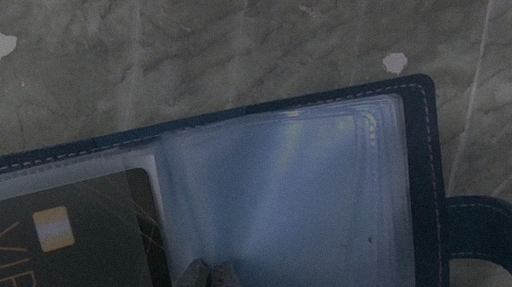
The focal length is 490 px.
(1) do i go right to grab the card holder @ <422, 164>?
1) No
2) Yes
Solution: 2)
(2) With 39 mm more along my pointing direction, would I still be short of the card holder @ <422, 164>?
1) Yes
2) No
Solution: 2)
